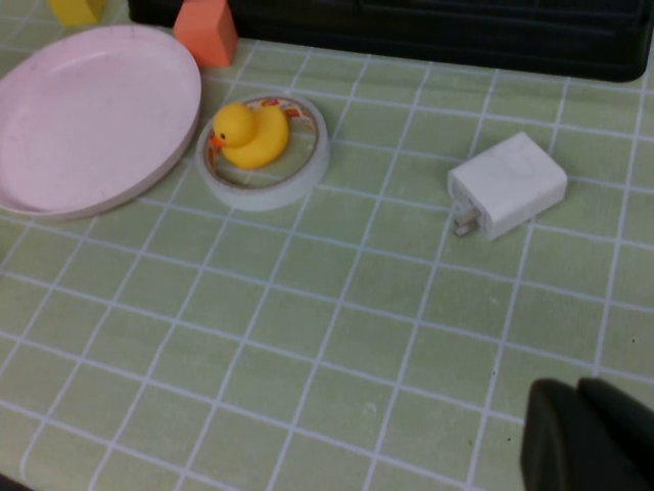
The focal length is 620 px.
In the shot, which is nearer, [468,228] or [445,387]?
[445,387]

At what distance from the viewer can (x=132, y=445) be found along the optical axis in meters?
0.35

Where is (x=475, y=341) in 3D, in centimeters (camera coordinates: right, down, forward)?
(8.4, 4.6, 34.8)

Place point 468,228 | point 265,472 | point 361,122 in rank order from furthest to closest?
point 361,122 > point 468,228 > point 265,472

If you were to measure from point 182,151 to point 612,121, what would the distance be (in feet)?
0.94

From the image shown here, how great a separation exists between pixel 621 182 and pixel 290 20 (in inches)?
10.25

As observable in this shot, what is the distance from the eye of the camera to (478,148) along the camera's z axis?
16.07 inches

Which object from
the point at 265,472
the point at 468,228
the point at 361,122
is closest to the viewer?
the point at 265,472

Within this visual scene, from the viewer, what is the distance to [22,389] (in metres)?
0.38

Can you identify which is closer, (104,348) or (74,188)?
(104,348)

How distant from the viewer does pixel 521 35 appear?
1.363 feet

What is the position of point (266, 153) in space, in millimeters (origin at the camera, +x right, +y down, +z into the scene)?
(-39, -70, 410)

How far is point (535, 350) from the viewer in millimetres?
340

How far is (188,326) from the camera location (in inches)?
14.95

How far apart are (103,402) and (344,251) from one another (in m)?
0.17

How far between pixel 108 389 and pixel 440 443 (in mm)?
194

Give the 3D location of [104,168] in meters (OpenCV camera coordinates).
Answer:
(-0.158, -0.065, 0.448)

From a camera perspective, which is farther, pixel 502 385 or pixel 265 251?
pixel 265 251

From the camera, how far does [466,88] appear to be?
434 mm

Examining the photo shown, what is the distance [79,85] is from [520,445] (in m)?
0.42

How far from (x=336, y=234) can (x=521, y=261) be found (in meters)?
0.11

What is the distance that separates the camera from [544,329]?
13.59 inches

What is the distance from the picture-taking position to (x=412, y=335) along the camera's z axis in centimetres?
35.5
